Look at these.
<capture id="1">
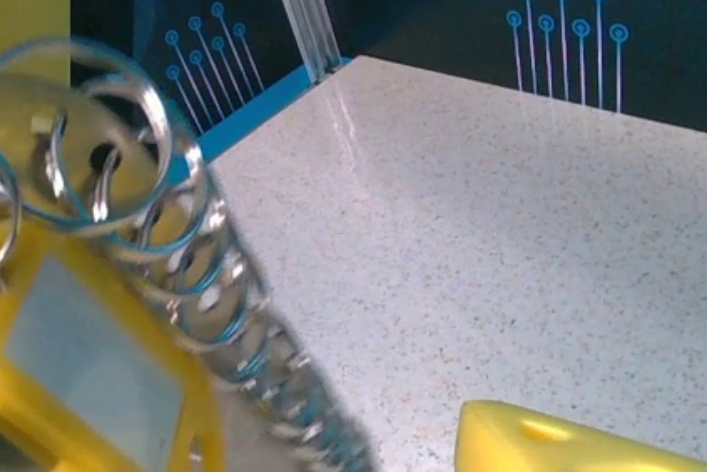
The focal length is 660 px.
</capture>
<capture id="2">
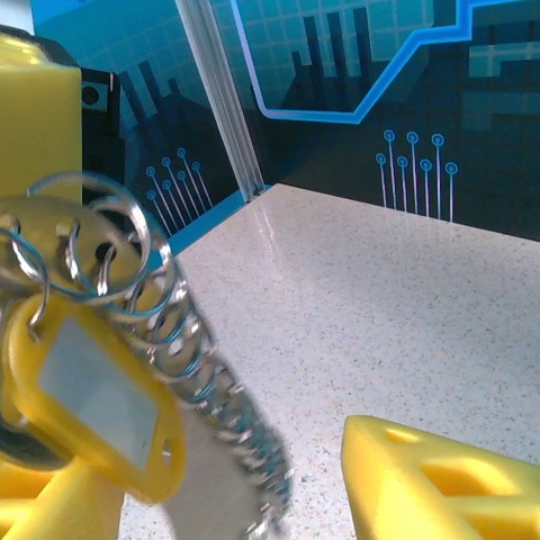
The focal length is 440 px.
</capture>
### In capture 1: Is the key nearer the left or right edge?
left

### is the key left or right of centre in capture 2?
left

